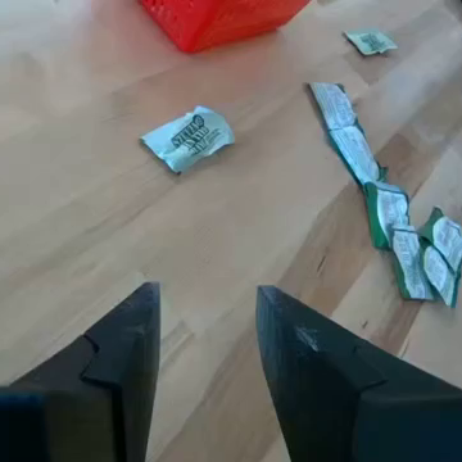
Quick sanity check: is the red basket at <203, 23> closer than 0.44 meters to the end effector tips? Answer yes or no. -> yes
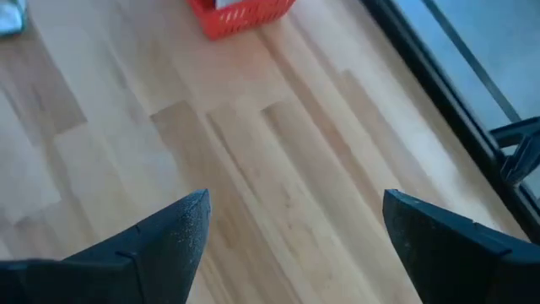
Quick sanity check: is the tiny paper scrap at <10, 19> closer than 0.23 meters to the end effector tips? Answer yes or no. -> no
